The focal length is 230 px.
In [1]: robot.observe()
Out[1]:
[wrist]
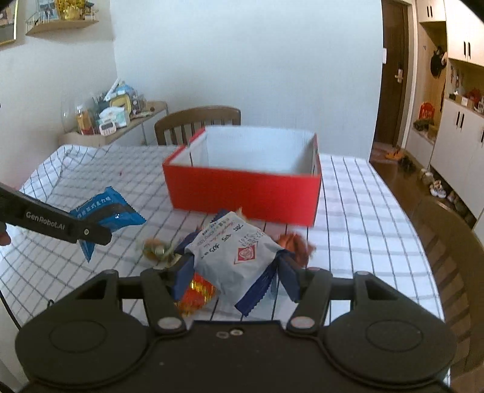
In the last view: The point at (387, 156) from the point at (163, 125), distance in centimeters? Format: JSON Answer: {"answer_cm": 249.6}
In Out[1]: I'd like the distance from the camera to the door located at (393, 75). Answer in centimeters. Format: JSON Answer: {"answer_cm": 197.1}
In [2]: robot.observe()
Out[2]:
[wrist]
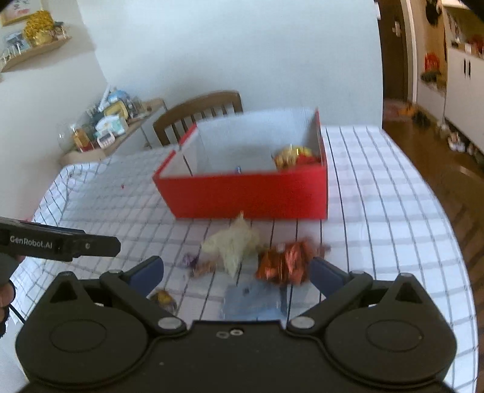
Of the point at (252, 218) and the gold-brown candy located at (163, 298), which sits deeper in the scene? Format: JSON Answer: {"answer": "point at (252, 218)"}
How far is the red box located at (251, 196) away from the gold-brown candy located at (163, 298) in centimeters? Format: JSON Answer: {"answer_cm": 19.4}
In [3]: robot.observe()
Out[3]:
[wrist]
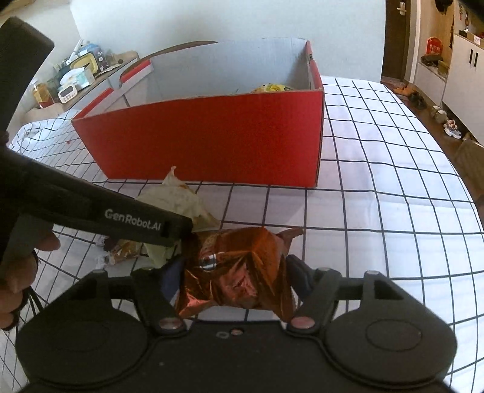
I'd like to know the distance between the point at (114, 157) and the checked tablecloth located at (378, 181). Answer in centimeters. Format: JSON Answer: {"answer_cm": 30.8}
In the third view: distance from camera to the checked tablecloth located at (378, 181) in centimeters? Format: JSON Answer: {"answer_cm": 21.3}
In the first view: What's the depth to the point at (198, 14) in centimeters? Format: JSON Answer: {"answer_cm": 89.3}
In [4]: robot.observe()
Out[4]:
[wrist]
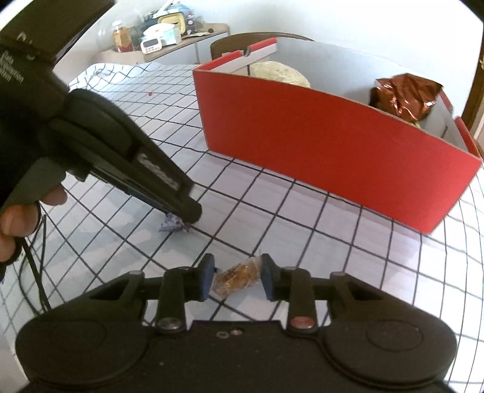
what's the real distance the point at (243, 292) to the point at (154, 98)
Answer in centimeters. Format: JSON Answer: {"answer_cm": 42.9}
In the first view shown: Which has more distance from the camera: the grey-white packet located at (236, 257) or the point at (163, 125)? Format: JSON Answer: {"answer": "point at (163, 125)"}
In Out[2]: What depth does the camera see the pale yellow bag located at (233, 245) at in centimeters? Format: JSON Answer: {"answer_cm": 30.2}
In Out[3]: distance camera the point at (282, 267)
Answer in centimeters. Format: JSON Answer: {"answer_cm": 12.0}
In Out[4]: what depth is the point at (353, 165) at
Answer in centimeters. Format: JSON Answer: {"answer_cm": 18.7}
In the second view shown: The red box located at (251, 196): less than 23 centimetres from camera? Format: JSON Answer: {"answer": false}
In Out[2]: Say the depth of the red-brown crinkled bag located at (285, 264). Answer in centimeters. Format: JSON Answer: {"answer_cm": 25.0}
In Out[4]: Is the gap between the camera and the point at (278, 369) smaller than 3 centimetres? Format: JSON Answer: {"answer": false}
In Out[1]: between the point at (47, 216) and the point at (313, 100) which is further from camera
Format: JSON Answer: {"answer": "point at (313, 100)"}
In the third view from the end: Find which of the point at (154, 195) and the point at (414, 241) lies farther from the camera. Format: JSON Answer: {"answer": "point at (154, 195)"}
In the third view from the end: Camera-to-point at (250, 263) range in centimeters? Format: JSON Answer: {"answer_cm": 32.2}
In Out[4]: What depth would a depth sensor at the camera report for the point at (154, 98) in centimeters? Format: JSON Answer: {"answer_cm": 41.7}
